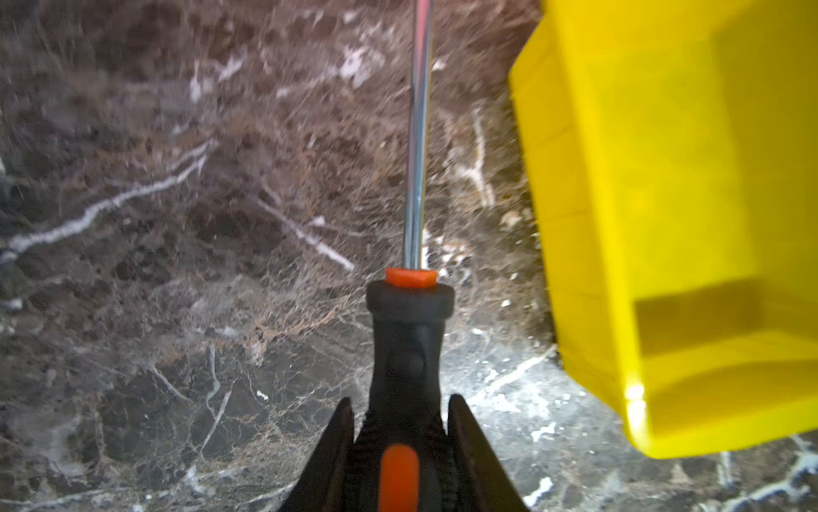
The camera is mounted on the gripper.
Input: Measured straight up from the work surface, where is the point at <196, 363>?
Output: It's 0.0cm up.
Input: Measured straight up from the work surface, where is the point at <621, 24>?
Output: It's 3.0cm up.
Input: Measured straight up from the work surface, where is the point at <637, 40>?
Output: It's 1.8cm up.
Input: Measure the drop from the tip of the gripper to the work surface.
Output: I'd estimate 12.1cm.
